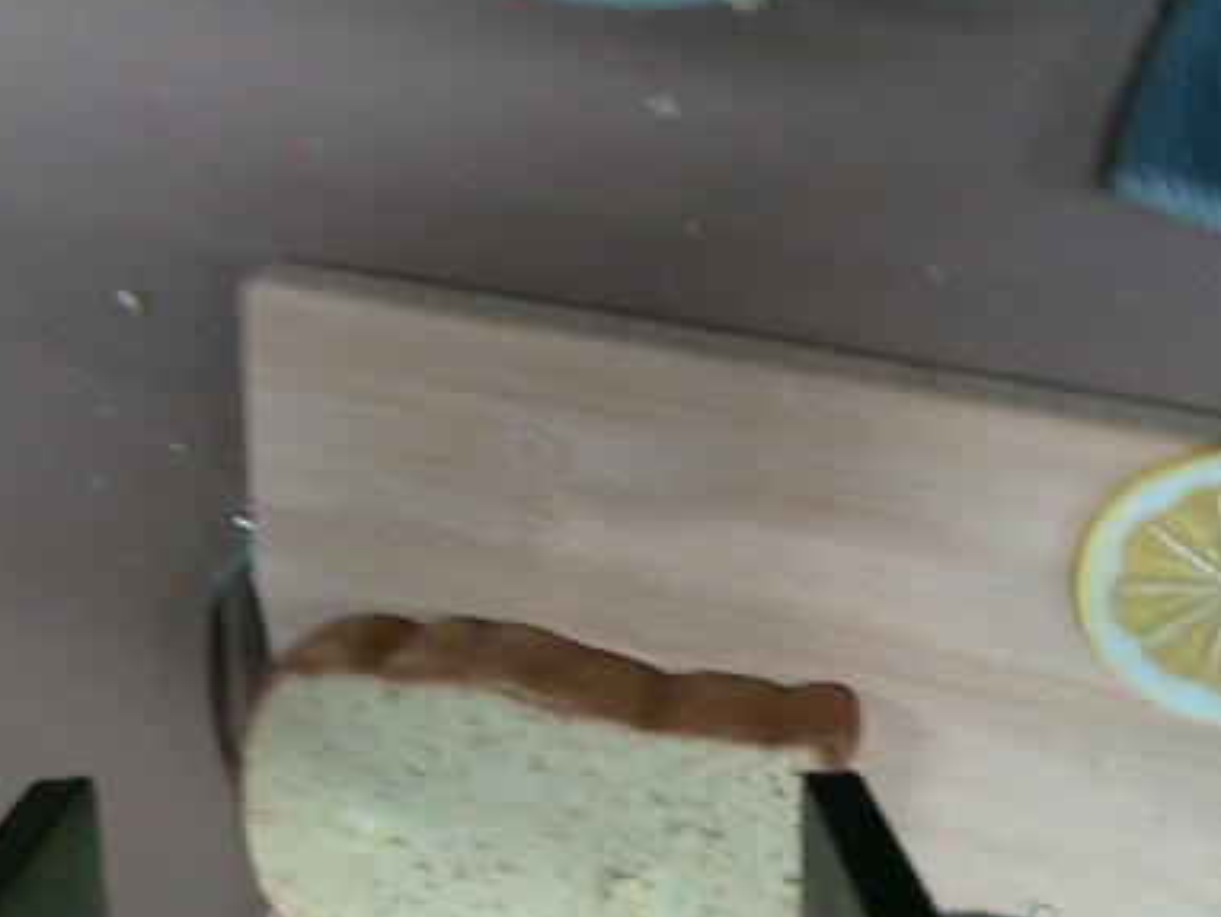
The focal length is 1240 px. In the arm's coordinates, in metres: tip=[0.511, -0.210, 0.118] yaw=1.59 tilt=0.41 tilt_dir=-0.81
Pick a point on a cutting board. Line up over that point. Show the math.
Cutting board: at (679, 500)
Spot straight below the gripper: (633, 442)
Gap right in the image ≈ 0.010 m
Gap up in the image ≈ -0.013 m
Image right, in the arm's axes = (cos(yaw), sin(yaw)) = (cos(1.59), sin(1.59)) = (-0.019, 1.000)
Image up, in the arm's axes = (-sin(yaw), cos(yaw)) = (-1.000, -0.019)
Move = gap right · image right + gap up · image up = 0.010 · (-0.019, 1.000) + (-0.013) · (-1.000, -0.019) = (0.013, 0.010) m
Goal = tip + move = (0.511, -0.210) + (0.013, 0.010) = (0.524, -0.200) m
Distance to move = √(0.013² + 0.010²) = 0.016 m
Lined up to begin with (within 0.02 m)? 0.016 < 0.02, so yes
